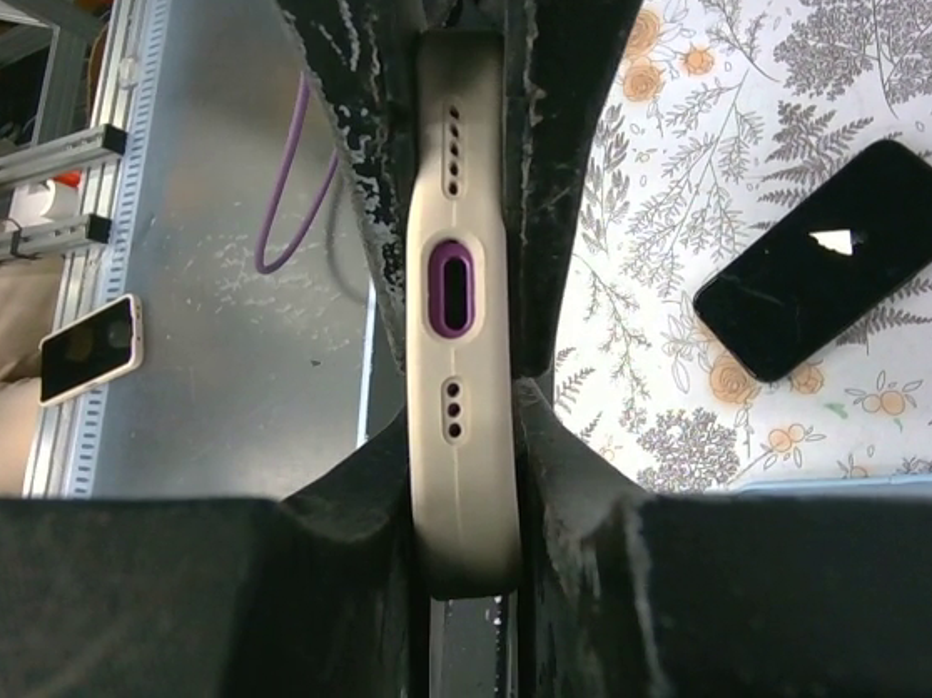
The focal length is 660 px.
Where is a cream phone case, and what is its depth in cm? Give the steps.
Pixel: (466, 521)
Edges: (447, 32), (468, 594)
Span in the image = √((468 - 447)² + (594 - 32)²) = 562 px
True span ≈ 6.8 cm
Depth = focal length × true span / span in the image = 660 × 6.8 / 562 = 8.0 cm
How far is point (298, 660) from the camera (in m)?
0.041
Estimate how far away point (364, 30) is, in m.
0.066
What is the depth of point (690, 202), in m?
0.424
